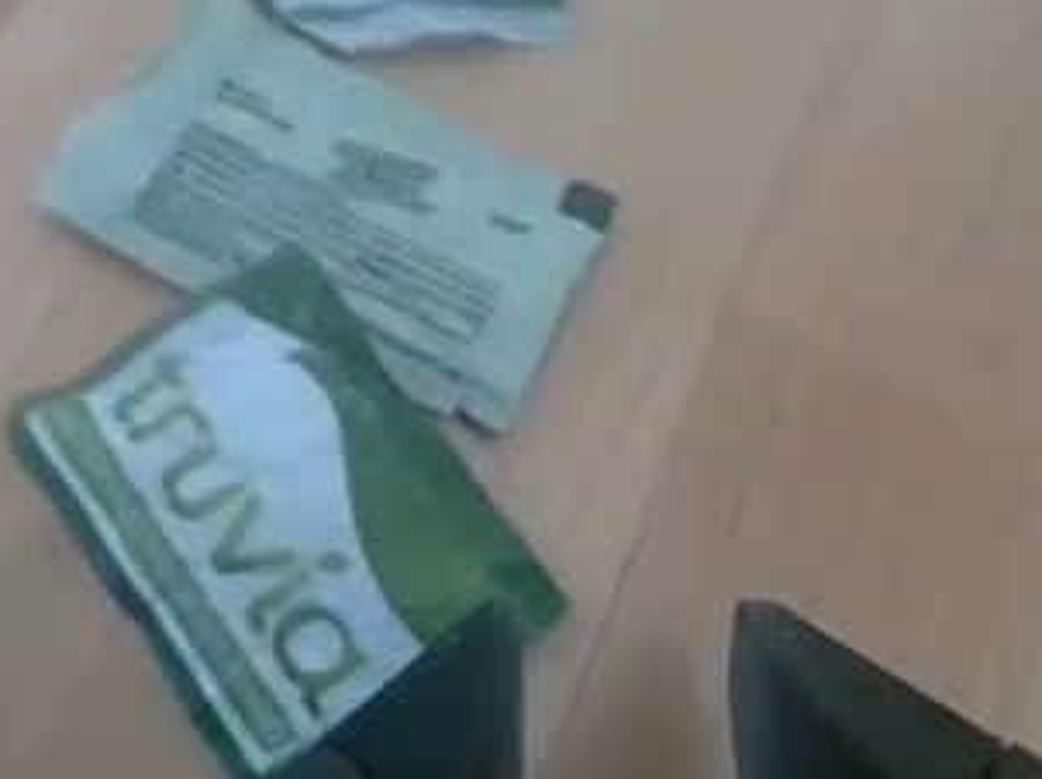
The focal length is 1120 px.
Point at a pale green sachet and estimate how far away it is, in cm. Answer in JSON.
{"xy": [257, 153], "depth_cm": 13.1}
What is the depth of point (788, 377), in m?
0.131
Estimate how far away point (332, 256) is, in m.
0.128
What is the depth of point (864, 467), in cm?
12.9
